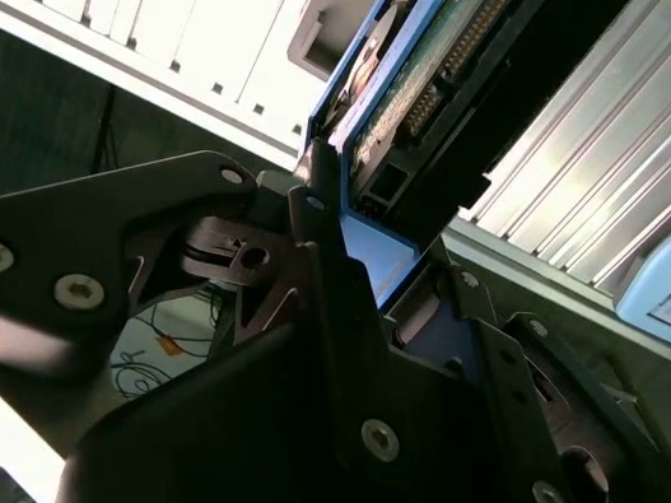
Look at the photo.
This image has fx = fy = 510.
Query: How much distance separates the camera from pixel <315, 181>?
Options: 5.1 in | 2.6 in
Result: 5.1 in
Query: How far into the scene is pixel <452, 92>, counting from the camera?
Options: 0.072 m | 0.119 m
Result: 0.119 m
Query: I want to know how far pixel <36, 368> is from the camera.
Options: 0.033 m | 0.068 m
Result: 0.068 m
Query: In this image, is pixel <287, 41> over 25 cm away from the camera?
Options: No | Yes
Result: Yes
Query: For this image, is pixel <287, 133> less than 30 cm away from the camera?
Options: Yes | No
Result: No
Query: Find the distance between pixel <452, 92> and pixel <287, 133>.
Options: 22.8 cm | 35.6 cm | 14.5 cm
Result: 35.6 cm
